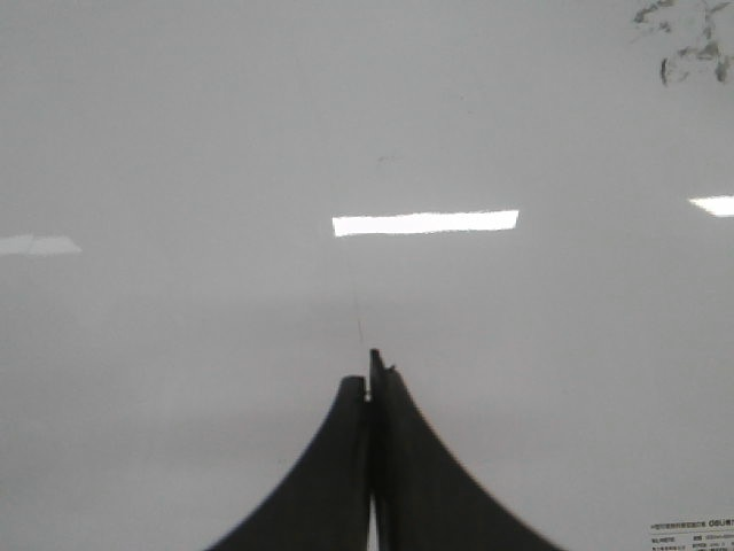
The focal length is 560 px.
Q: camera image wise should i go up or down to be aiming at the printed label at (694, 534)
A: Down.
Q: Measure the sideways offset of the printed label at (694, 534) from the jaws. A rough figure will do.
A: Right by 166mm.
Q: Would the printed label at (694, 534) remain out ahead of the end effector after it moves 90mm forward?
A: Yes.
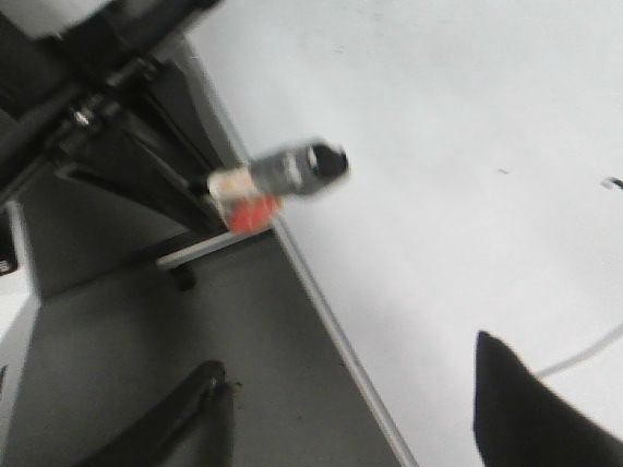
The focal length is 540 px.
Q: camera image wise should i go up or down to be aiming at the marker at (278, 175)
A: Up.
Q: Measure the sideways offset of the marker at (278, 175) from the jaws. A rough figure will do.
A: Left by 28mm.
